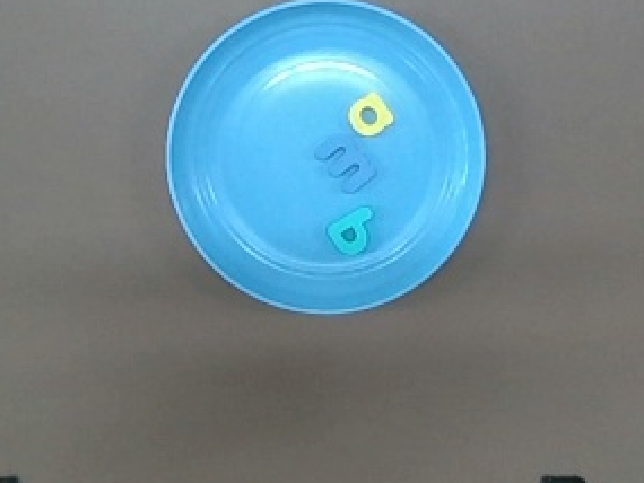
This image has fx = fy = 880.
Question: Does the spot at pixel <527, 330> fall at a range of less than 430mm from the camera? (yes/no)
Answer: no

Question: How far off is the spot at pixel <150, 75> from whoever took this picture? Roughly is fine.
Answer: ~555mm

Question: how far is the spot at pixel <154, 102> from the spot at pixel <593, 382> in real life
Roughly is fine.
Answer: ~344mm

